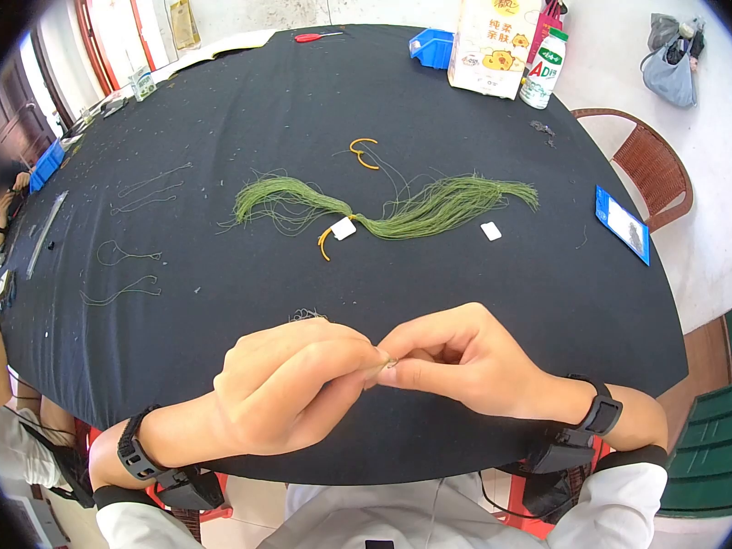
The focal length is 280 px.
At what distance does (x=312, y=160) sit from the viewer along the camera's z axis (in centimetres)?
32.3

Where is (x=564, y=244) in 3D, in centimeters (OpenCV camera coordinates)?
(24.2, -3.9, 28.0)

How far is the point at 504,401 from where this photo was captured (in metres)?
0.130

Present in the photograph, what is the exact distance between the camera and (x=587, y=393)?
144mm

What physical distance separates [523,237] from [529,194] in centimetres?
7.3

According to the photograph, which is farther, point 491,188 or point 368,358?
point 491,188

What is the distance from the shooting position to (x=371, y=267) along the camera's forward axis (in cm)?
25.9

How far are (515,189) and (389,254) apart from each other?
19.4cm

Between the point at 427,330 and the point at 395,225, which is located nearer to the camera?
the point at 427,330

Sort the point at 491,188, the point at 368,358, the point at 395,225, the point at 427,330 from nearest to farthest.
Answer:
the point at 368,358 < the point at 427,330 < the point at 395,225 < the point at 491,188

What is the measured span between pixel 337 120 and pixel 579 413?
0.439 metres

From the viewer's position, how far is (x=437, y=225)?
281 mm

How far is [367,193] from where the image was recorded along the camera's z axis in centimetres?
29.6

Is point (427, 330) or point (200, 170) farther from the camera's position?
point (200, 170)

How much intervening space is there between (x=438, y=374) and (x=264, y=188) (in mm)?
268

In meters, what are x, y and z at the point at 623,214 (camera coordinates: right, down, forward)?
(0.420, -0.103, 0.307)

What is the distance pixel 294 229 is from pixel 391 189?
11.4cm

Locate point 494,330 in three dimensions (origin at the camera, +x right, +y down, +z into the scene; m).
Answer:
(0.075, 0.032, 0.149)

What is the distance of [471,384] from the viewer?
132 mm

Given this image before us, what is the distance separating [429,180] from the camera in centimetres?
31.1

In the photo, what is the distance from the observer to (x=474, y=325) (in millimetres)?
148

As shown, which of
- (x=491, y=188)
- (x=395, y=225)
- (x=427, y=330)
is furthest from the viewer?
(x=491, y=188)

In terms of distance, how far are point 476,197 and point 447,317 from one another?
7.99 inches
